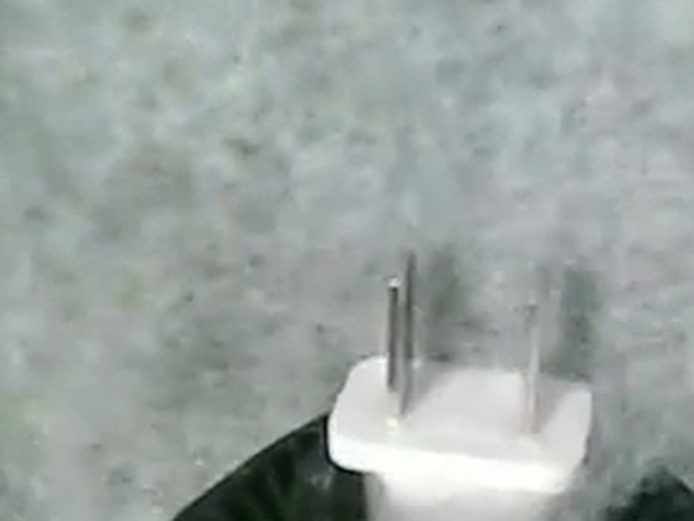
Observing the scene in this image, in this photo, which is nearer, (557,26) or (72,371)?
(557,26)

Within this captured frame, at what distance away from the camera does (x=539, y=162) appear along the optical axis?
102mm

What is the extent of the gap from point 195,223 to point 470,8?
3.3 cm

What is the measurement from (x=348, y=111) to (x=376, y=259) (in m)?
0.015

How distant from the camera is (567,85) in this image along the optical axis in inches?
3.86

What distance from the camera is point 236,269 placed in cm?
11.2

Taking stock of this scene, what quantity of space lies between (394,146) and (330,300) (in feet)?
0.056

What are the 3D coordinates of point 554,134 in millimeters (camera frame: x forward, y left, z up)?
(100, -18, 11)

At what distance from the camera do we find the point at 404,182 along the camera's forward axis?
0.105 metres

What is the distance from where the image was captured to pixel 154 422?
4.79 inches

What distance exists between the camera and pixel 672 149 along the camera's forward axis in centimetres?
9.9

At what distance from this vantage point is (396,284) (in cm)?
10.5

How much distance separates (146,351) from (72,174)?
19 mm

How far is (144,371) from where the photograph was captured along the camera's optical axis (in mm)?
119

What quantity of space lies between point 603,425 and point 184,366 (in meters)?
0.042

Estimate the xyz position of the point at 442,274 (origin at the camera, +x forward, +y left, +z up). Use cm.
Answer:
(10.8, -0.9, -0.1)

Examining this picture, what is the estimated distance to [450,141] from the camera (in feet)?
0.335

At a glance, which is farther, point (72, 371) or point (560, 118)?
point (72, 371)

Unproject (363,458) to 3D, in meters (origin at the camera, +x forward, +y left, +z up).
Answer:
(0.105, -0.002, -0.018)
